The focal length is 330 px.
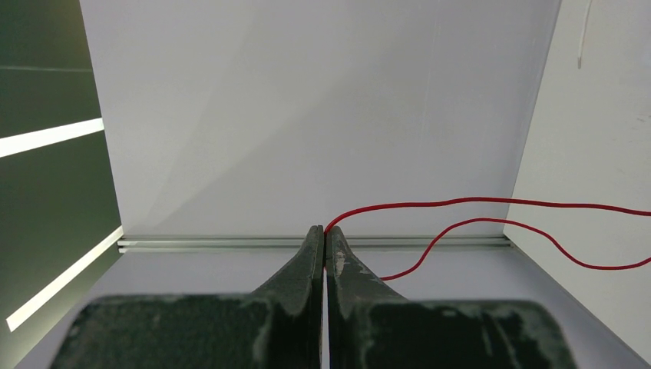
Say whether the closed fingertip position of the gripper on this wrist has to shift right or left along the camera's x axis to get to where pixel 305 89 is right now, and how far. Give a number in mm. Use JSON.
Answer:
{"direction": "left", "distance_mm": 50}

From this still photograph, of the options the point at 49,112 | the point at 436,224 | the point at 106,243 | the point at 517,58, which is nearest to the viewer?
the point at 517,58

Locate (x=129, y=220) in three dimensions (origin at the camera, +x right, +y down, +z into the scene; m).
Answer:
(-0.473, 0.081, 0.774)

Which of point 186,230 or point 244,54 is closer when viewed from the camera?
point 244,54

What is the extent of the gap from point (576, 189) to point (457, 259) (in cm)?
28.9

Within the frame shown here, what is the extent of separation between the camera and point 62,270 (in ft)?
6.509

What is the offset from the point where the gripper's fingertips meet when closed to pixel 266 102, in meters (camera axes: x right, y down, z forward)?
(-0.134, -0.195, 0.554)

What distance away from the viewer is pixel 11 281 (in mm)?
1700

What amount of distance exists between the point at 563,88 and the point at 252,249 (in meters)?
0.740

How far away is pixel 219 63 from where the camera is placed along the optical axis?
66.9 centimetres

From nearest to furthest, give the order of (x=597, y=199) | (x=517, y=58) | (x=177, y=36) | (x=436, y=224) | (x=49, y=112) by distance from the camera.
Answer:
(x=597, y=199) → (x=177, y=36) → (x=517, y=58) → (x=436, y=224) → (x=49, y=112)

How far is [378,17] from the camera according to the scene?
25.94 inches

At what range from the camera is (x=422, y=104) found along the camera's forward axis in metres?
0.726

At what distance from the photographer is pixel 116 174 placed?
2.406ft

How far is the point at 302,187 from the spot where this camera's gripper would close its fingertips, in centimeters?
63.0

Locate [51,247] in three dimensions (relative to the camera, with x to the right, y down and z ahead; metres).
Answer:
(-1.635, 0.359, 1.917)

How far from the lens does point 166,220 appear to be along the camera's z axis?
78.0cm

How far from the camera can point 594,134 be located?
56.9 cm

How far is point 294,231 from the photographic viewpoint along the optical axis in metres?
0.814

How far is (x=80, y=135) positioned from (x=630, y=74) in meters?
2.641

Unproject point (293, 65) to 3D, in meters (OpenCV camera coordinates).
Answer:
(-0.076, -0.246, 0.681)

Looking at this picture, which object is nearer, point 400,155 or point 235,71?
point 235,71

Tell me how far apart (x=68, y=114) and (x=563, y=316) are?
2.620 m

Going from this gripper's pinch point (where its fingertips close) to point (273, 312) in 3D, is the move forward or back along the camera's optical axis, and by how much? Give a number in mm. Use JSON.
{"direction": "back", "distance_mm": 116}

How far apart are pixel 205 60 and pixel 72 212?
1.998 meters

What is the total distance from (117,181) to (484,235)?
0.891 m

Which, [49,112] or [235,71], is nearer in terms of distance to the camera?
[235,71]
